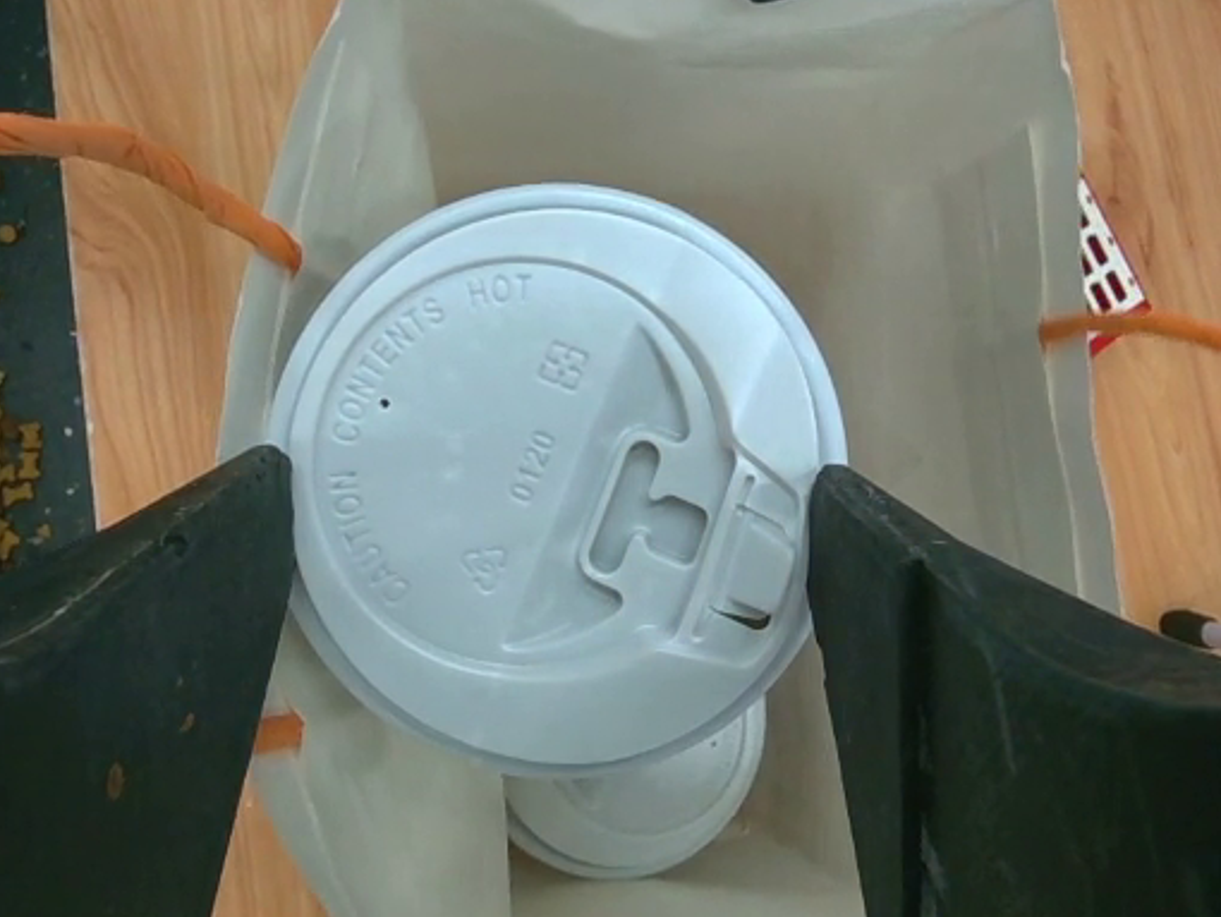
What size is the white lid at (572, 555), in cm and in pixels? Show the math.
Physical size: about 8.1 cm
Endpoints: (523, 187), (601, 766)
Size in pixels = sqrt((601 - 523)^2 + (766 - 187)^2) = 584 px
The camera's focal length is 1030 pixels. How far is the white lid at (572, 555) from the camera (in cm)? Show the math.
Distance = focal length * physical size / size in pixels = 1030 * 8.1 / 584 = 14.3 cm
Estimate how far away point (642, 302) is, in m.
0.147
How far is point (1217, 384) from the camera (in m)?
0.606
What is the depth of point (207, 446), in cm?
38.0
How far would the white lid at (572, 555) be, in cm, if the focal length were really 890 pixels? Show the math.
Distance = focal length * physical size / size in pixels = 890 * 8.1 / 584 = 12.3 cm
